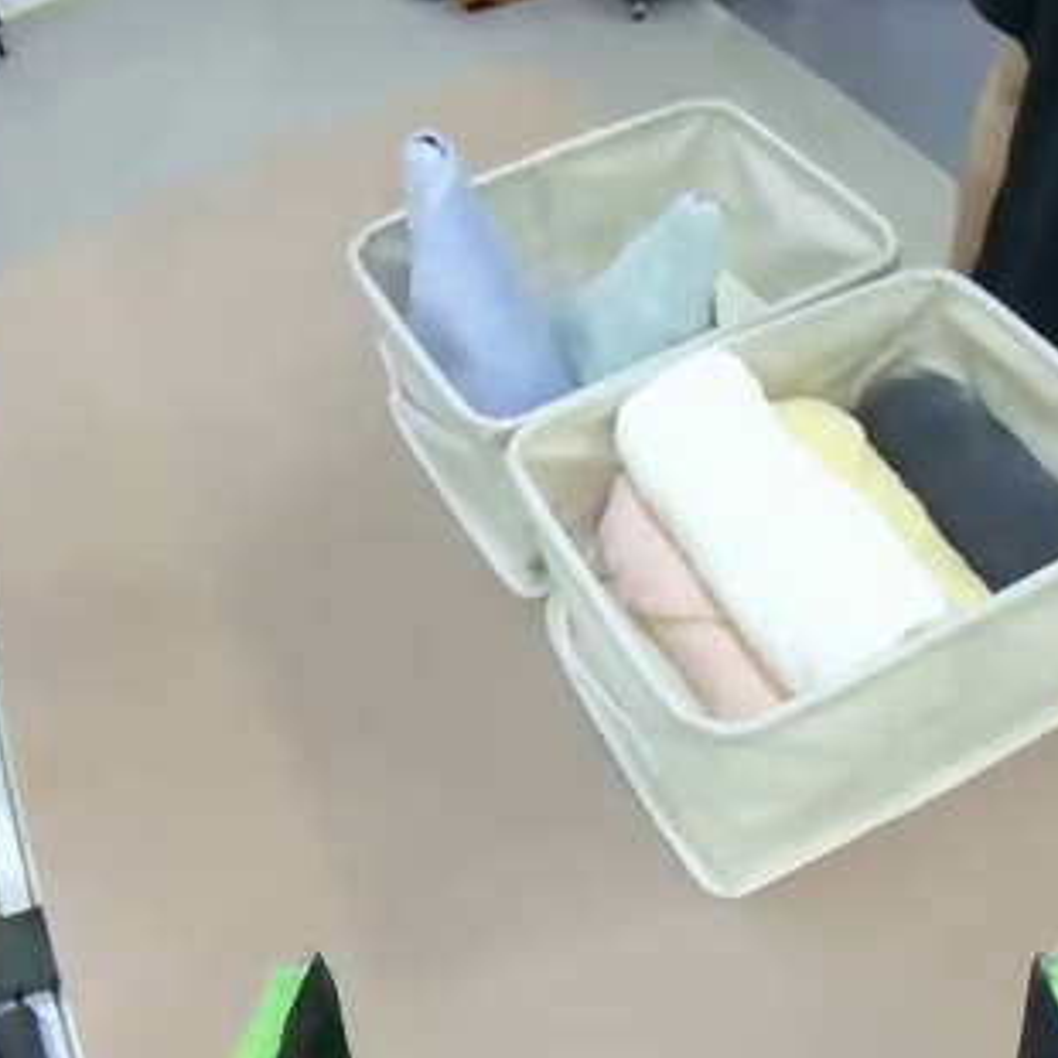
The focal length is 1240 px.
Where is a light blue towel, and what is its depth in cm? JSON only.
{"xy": [479, 325], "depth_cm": 70.5}
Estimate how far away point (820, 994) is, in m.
0.578
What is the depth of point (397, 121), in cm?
106.1
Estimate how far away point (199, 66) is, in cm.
297.4
